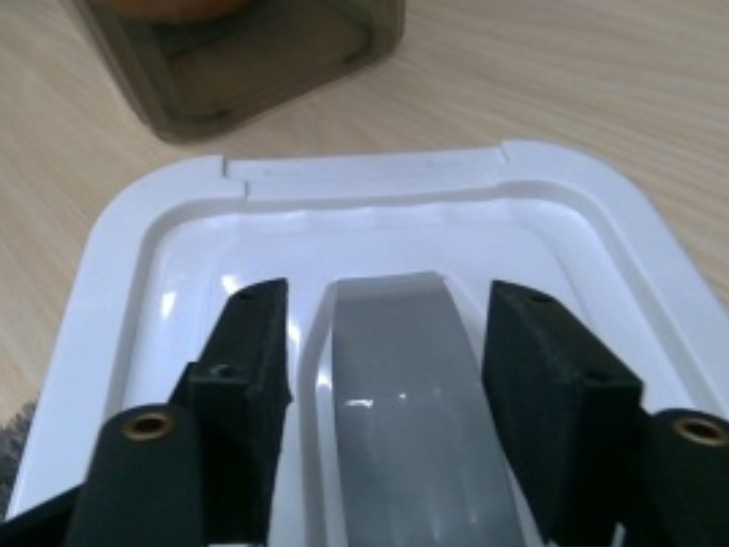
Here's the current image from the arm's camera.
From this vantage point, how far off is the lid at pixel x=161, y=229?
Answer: ~0.173 m
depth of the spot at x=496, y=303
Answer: ~0.099 m
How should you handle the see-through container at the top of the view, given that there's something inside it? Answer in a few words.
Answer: Keep it upright and grip gently.
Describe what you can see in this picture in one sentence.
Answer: Two black gripper fingers are positioned over a white plastic lid or tray with a grey strip down its middle, on a light wood-look surface, with a tinted see-through container holding something orange-brown behind it.
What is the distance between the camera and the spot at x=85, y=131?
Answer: ~0.260 m
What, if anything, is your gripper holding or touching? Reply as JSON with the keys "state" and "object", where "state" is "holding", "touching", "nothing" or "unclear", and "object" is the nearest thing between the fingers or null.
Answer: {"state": "unclear", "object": "grey strip in the middle of the white plastic piece"}
